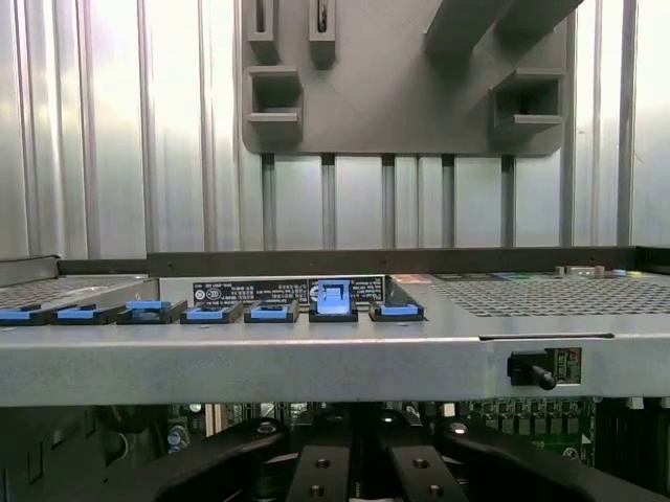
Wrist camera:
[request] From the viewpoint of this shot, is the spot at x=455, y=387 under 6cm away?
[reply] no
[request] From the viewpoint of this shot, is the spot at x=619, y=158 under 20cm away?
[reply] no
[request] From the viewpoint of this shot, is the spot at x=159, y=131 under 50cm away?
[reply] yes
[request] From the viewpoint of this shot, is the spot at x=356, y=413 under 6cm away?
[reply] no
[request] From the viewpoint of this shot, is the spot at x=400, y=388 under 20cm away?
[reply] yes
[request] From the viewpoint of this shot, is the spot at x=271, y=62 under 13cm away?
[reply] no
